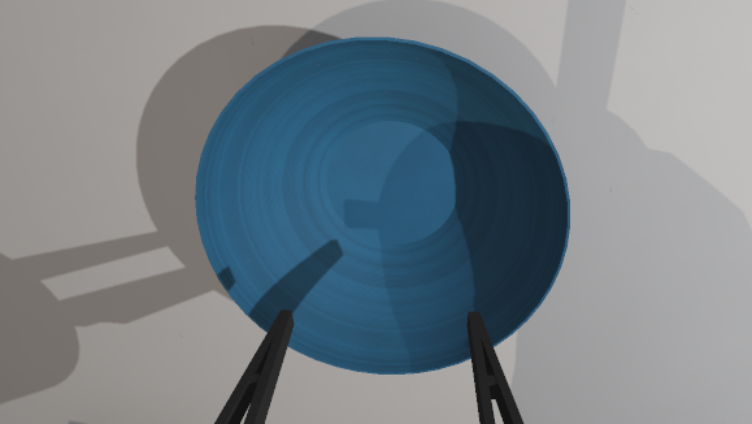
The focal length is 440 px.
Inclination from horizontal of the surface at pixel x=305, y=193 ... 41 degrees
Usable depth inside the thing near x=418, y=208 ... 0.047 meters
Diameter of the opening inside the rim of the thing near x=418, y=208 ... 0.141 meters
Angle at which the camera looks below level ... 63 degrees
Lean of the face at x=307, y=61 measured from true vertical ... 24 degrees
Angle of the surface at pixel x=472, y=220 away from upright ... 49 degrees
